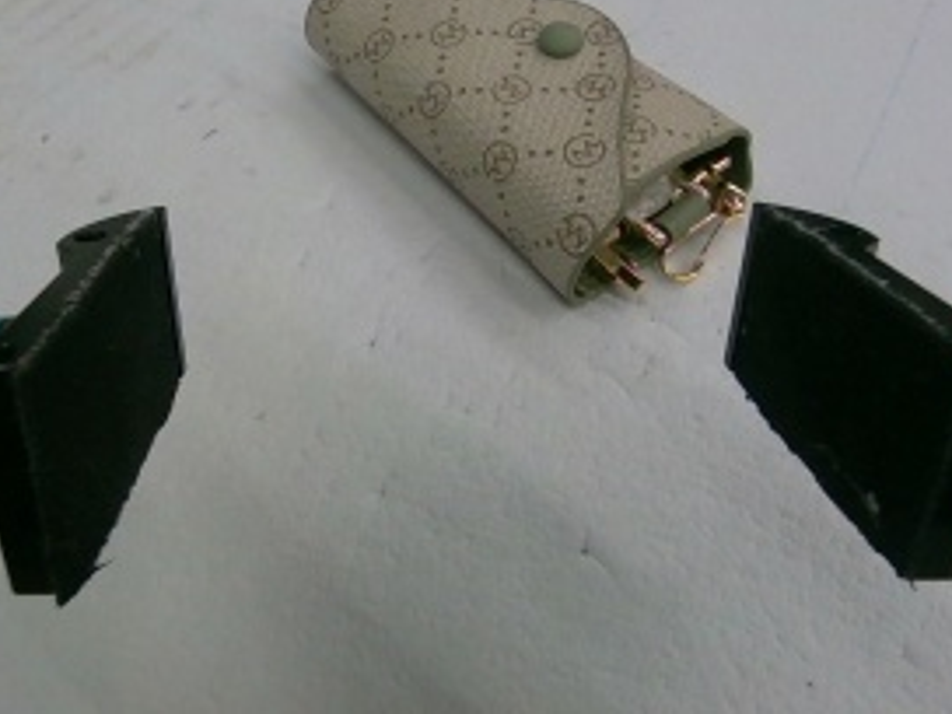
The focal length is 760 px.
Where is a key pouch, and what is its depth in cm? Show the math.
Pixel: (530, 113)
Endpoints: (455, 195), (601, 15)
Size in the image = √((601 - 455)² + (195 - 15)²) = 232 px
Real size ≈ 5.3 cm
Distance from the camera = focal length × real size / size in the image = 760 × 5.3 / 232 = 17.4 cm
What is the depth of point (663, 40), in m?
0.228
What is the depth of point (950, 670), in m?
0.122
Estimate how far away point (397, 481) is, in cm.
14.3
